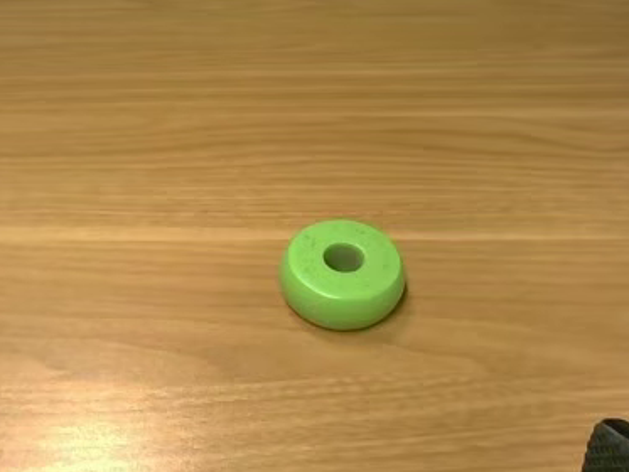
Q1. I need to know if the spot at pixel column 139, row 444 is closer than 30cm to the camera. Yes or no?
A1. Yes.

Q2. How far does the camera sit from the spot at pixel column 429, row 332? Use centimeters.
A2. 28cm.

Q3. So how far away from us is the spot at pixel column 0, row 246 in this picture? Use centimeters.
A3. 30cm.

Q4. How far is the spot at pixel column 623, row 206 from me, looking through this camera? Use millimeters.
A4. 347mm.

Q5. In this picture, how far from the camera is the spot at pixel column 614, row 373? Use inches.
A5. 11in.

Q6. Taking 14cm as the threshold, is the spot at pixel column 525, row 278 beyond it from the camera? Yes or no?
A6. Yes.

